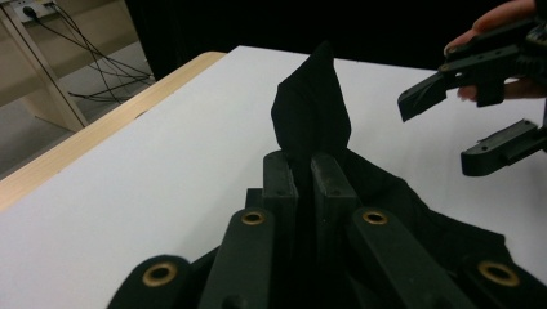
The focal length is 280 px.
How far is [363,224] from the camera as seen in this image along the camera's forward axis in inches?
2.67

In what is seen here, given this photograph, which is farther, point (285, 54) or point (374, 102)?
point (285, 54)

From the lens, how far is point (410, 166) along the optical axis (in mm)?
298

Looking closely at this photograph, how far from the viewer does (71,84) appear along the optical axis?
6.470 feet

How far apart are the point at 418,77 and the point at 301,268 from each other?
0.432 meters

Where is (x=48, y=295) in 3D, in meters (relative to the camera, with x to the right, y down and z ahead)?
(-0.187, 0.117, 0.231)

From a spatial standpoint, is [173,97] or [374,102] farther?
[173,97]

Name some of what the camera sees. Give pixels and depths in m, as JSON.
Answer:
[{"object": "cloth", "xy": [312, 116], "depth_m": 0.136}]

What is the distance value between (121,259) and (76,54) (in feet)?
5.046

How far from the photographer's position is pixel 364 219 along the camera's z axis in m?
0.070

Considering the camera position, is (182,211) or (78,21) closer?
(182,211)

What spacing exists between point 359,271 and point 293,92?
0.089 metres

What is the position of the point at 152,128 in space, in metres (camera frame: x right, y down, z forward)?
(-0.171, -0.038, 0.399)

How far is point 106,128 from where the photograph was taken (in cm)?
44.5

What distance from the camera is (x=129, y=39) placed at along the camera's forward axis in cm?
158.5

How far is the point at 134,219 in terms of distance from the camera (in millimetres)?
281

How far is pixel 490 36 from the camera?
0.690 feet

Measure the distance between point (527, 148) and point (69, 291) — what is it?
1.113 feet
